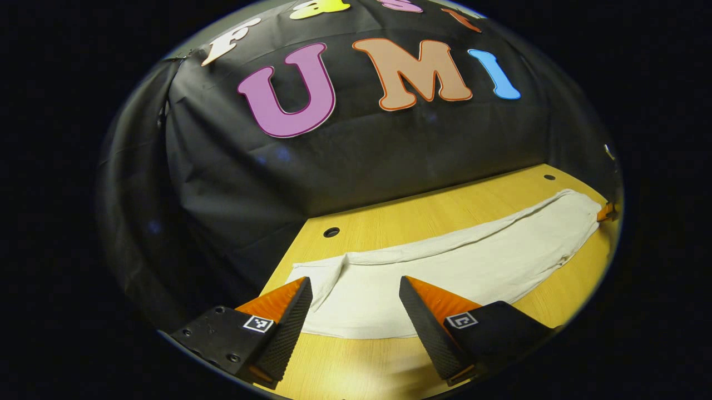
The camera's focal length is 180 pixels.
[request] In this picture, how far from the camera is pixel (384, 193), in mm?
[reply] Close to 579 mm.
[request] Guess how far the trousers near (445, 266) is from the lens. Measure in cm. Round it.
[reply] 28 cm or so.
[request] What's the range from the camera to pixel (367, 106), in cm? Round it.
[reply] 42 cm.
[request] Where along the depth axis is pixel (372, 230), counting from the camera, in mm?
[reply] Somewhere near 479 mm.
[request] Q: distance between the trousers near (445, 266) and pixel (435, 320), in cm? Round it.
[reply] Just about 25 cm.
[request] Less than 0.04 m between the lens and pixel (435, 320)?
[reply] no
